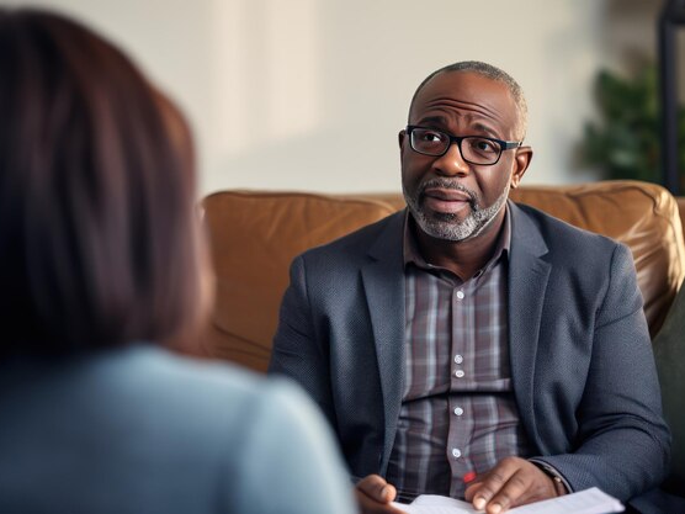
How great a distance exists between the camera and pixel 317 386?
2.03m

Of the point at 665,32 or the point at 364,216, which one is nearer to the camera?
the point at 364,216

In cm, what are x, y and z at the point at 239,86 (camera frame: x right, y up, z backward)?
(-37, 61, -386)

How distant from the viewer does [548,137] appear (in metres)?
4.41

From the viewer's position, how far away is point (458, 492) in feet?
6.20

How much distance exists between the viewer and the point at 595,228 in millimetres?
2317

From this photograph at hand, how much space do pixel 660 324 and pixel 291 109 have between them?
201 cm

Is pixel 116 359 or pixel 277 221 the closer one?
pixel 116 359

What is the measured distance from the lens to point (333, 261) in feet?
6.86

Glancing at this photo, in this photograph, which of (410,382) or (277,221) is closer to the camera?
(410,382)

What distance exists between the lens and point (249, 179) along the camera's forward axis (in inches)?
154

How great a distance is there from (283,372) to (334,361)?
102mm

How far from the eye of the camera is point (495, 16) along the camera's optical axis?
4.23 meters

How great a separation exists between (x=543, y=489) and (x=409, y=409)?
1.02 feet

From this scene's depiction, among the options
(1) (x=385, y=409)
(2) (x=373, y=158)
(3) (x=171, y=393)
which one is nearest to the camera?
(3) (x=171, y=393)

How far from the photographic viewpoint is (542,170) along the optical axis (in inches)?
173

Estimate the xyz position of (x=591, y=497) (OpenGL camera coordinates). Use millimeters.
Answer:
(375, -361, -1623)

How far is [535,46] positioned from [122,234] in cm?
383

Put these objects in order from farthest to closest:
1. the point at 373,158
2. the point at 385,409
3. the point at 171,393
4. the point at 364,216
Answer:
the point at 373,158, the point at 364,216, the point at 385,409, the point at 171,393

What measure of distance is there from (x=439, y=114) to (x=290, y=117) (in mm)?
1982

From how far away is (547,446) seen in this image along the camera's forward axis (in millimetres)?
1927

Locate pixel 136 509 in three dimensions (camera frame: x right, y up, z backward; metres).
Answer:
(-0.12, -0.15, -0.65)

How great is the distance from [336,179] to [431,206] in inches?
81.5
